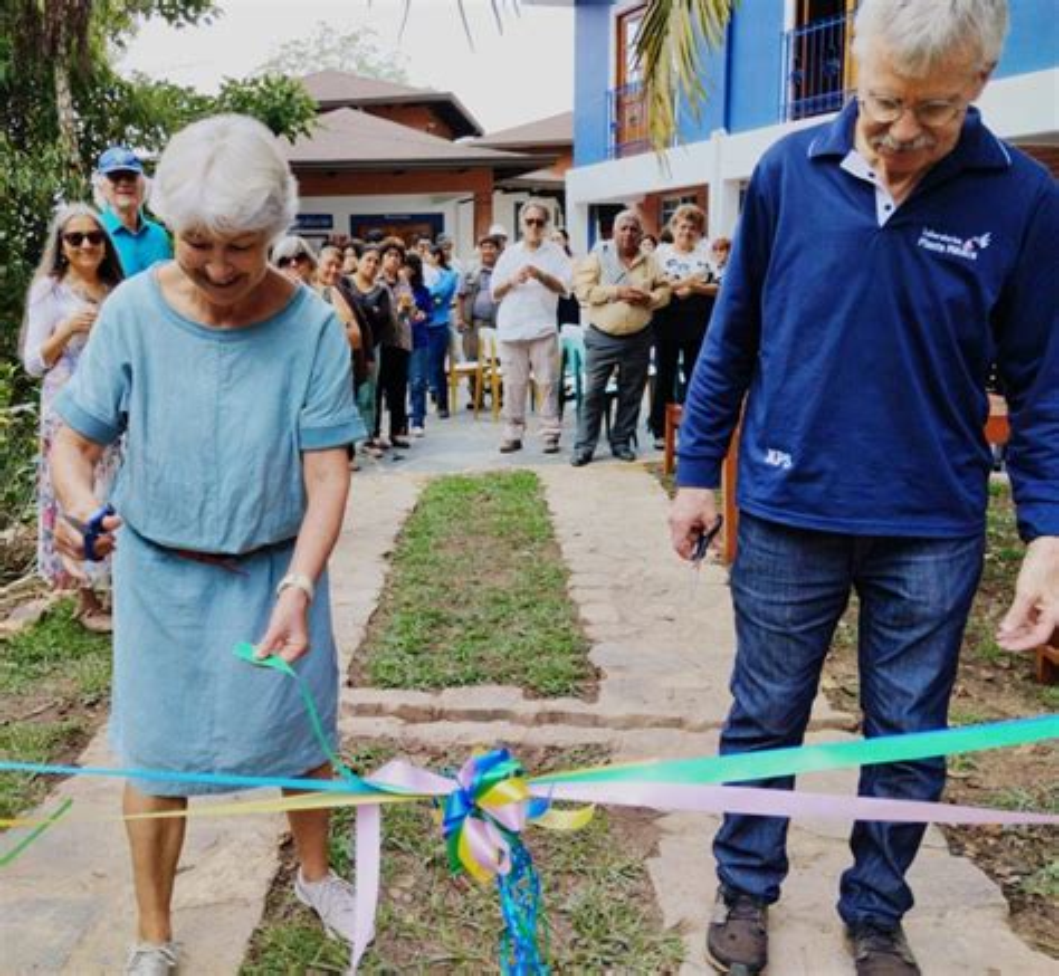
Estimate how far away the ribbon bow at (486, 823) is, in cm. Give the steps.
Opposite edges: (508, 751), (463, 872)
Actual size ≈ 19.9 cm
Size in the image = √((508 - 463)² + (872 - 751)²) = 129 px
Focal length ≈ 1270 px
Distance = focal length · actual size / size in the image = 1270 · 19.9 / 129 = 195.9 cm
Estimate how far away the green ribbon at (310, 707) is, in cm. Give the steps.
Opposite edges: (252, 645), (361, 788)
Actual size ≈ 28.5 cm
Size in the image = √((361 - 252)² + (788 - 645)²) = 180 px
Distance = focal length · actual size / size in the image = 1270 · 28.5 / 180 = 201.1 cm
